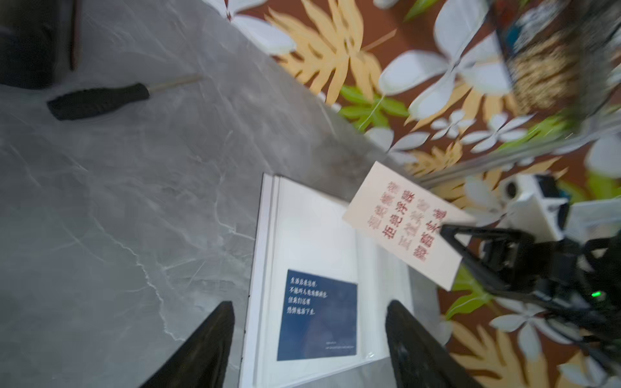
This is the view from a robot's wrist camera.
Please find the distance between the cream card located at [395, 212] and the gripper's fingertips. Answer in a sentence.
Answer: That's about 21.5 cm.
Approach-axis distance from fingertips to the screwdriver, please. Tell me briefly.
Answer: About 13.3 cm.
Looking through the wrist camera, do I go up or down to face the screwdriver head-on? Answer in a sentence.
Answer: Go up to aim at the screwdriver.
The screwdriver — left of the gripper or not?
Answer: Yes.
